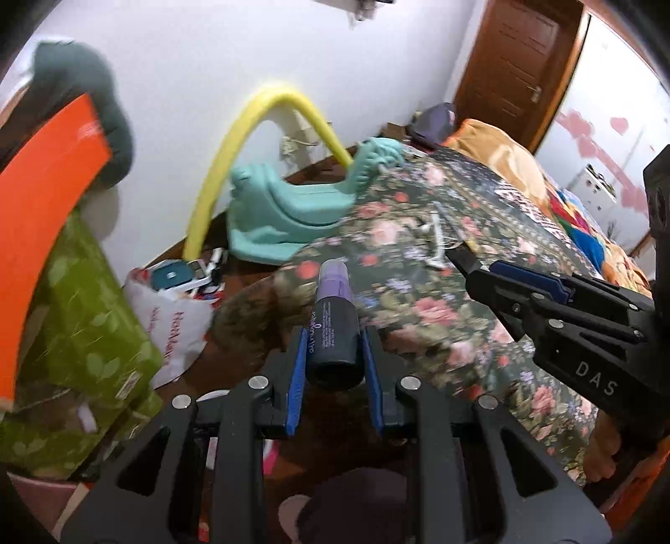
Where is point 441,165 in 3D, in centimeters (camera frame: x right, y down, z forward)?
(24.3, -23.9, 52.2)

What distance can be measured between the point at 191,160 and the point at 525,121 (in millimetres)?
2867

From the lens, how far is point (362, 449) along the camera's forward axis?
0.582m

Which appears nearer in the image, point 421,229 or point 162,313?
point 421,229

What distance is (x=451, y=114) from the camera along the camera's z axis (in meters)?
1.611

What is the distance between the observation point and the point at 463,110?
2132 millimetres

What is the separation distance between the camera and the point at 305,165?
115.7 centimetres

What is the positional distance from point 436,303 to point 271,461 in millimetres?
584

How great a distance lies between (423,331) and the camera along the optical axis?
27.2 cm

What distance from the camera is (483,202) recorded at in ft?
1.689

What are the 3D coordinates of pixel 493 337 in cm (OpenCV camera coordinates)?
(23.5, 10.1, 32.0)

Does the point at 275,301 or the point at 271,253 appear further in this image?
the point at 271,253

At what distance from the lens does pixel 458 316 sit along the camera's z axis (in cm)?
29.5

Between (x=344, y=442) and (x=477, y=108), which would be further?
(x=477, y=108)

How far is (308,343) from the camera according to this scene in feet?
0.360

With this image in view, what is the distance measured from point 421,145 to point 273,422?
204.7 centimetres

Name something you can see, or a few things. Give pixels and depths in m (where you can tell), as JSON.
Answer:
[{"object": "purple cap", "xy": [335, 281]}, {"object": "teal plastic toy seat", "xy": [284, 209], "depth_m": 0.755}, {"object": "floral blanket", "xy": [418, 301], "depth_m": 0.313}, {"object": "orange panel", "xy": [46, 201]}, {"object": "yellow foam arch", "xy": [225, 155], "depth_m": 0.704}, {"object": "bag", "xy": [176, 314], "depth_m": 0.540}]

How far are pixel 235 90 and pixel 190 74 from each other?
0.569 ft
